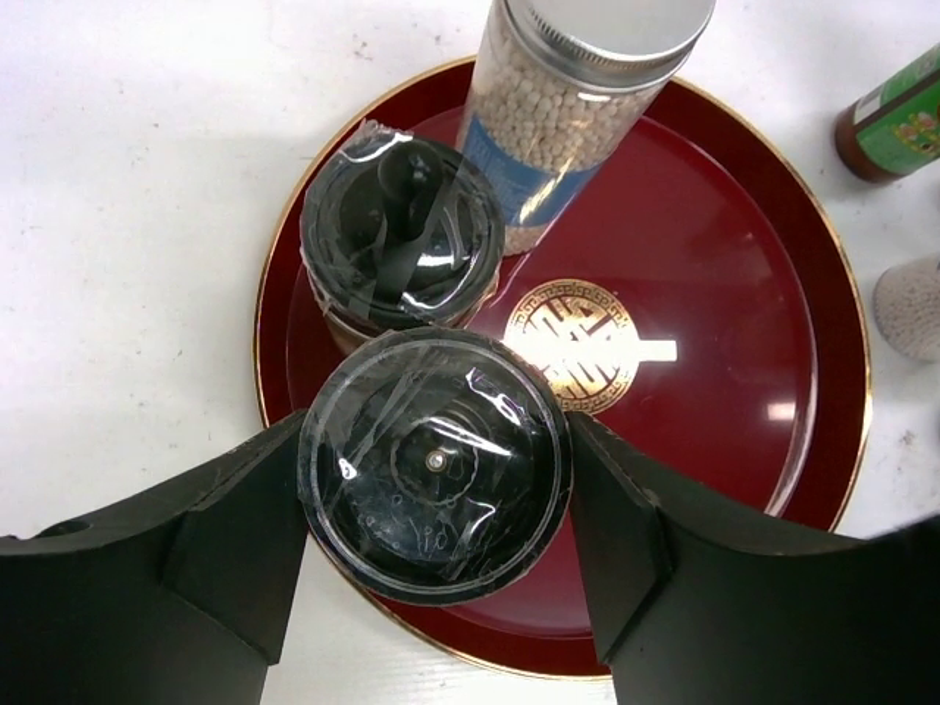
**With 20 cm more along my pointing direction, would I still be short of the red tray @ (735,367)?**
no

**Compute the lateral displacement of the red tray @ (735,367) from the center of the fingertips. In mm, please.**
Around 151 mm to the right.

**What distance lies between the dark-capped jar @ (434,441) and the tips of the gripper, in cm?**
Something like 1.9 cm.

